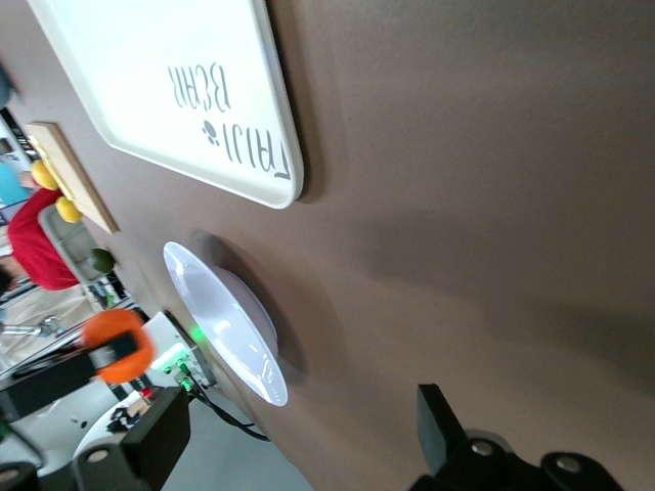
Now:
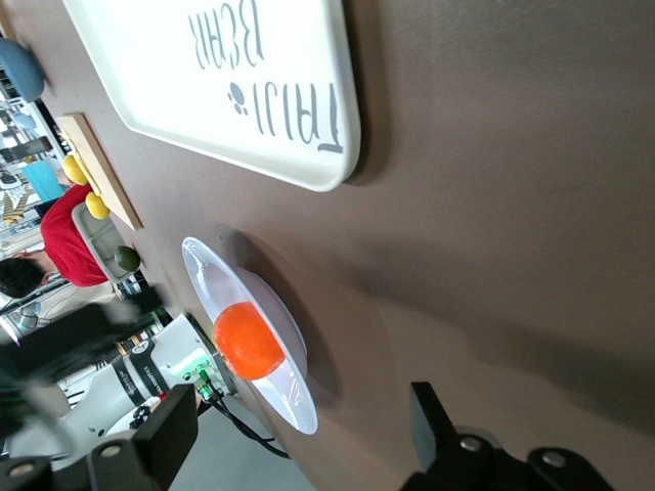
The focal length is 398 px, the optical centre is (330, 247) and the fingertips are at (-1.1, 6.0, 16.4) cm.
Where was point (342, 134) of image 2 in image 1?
[290, 167]
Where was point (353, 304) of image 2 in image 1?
[310, 294]
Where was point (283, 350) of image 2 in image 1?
[257, 336]
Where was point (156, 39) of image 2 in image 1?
[137, 78]
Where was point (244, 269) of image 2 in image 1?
[220, 268]
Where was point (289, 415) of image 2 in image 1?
[262, 391]
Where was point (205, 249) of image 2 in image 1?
[185, 251]
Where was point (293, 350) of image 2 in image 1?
[265, 335]
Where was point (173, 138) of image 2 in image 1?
[152, 157]
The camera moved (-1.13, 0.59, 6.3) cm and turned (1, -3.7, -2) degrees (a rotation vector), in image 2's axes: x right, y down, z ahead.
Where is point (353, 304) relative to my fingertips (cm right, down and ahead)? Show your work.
In image 1: (310, 294)
Lens distortion: small
Without the rotation = (310, 294) rotated by (-1, 3.7, 2) degrees = (334, 301)
Disparity in x = 334 - 353 = -19 px
Pixels from centre = 334 - 330 = 4 px
Depth = (focal length · move right - pixels from centre · move ahead) / disparity = (398 · (-1.13) - 4 · 6.3) / (-19) = (-449.74 - 25.2) / (-19) = -474.94 / (-19) = 25.0 cm
Right of the camera = (x - centre x) · depth / focal length = (353 - 330) · 25.0 / 398 = 1.4 cm
Down from the camera = (y - centre y) · depth / focal length = (304 - 247) · 25.0 / 398 = 3.6 cm
From the fingertips = (right, down, depth) - fingertips = (1.4, 3.6, 25.0) - (-1.1, 6.0, 16.4) = (2.5, -2.4, 8.6) cm
Between the fingers? no
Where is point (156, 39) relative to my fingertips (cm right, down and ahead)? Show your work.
In image 1: (137, 78)
Lens distortion: small
Without the rotation = (137, 78) rotated by (-1, 3.7, 2) degrees = (175, 85)
Disparity in y = 85 - 39 = 46 px
Pixels from centre = 85 - 247 = -162 px
Depth = (focal length · move down - pixels from centre · move ahead) / disparity = (398 · 0.59 - (-162) · 6.3) / 46 = (234.82 - (-1020.6)) / 46 = 1255.42 / 46 = 27.3 cm
Right of the camera ≈ -12.1 cm
Down from the camera ≈ -14.4 cm
From the fingertips = (right, down, depth) - fingertips = (-12.1, -14.4, 27.3) - (-1.1, 6.0, 16.4) = (-11.0, -20.4, 10.9) cm
Between the fingers? no
